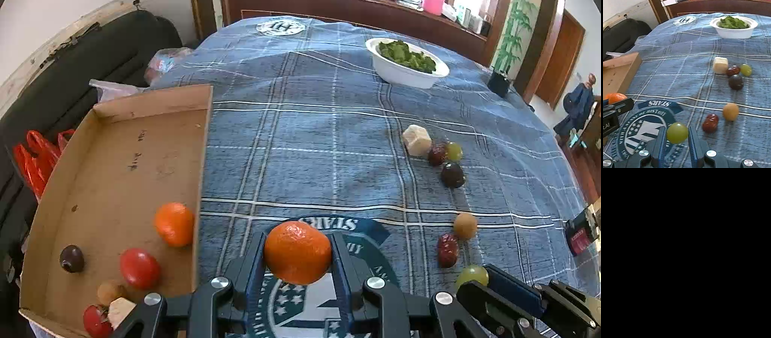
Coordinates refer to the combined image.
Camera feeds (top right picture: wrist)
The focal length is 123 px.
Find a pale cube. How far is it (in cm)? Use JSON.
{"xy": [720, 65], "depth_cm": 22.4}
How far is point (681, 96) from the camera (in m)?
0.23
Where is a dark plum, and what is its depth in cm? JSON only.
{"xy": [735, 81], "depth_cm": 19.0}
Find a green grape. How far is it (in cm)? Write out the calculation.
Position in the image: (677, 132)
Edges: (677, 122), (677, 144)
Apparent span = 144 - 122 = 22 px
True span ≈ 2.2 cm
Depth = focal length * true span / apparent span = 123 * 2.2 / 22 = 12.3 cm
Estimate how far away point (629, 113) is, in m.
0.25
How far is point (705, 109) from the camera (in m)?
0.20
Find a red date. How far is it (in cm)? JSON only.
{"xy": [710, 123], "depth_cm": 16.2}
